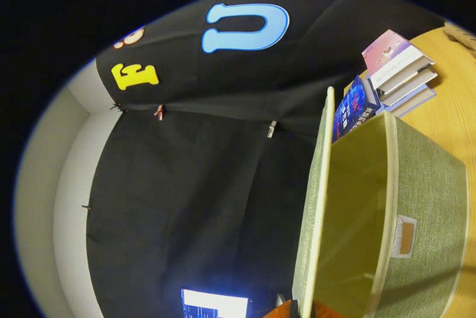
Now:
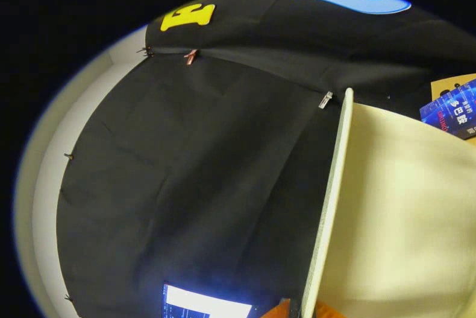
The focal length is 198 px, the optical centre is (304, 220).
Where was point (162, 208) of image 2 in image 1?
[172, 235]
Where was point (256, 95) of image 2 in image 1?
[218, 139]
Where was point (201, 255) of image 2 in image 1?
[206, 265]
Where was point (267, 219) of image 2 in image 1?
[247, 231]
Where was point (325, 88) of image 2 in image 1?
[270, 118]
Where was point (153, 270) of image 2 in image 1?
[174, 282]
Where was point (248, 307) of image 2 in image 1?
[246, 300]
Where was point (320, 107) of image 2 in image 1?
[269, 136]
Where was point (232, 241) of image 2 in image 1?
[225, 252]
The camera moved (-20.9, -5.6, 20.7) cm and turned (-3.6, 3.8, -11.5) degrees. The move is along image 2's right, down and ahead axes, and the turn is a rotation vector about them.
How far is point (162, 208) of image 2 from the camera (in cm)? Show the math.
Match in image 1: (172, 235)
Lens distortion: too large to triangulate
Depth ≈ 61.9 cm
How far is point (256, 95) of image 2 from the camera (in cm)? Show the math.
Match in image 1: (218, 139)
Lens distortion: too large to triangulate
Depth ≈ 64.0 cm
